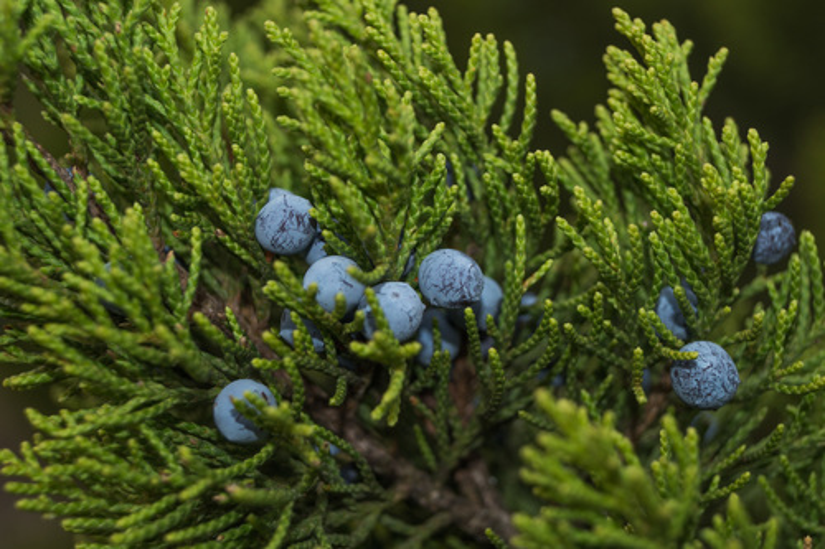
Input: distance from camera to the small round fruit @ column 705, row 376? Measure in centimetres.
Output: approx. 12 cm
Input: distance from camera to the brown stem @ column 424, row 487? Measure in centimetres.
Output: approx. 13 cm
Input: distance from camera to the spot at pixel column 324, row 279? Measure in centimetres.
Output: approx. 11 cm
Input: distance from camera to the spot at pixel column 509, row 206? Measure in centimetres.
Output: approx. 13 cm
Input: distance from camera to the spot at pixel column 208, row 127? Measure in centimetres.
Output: approx. 12 cm
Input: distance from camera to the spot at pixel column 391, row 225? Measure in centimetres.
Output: approx. 12 cm
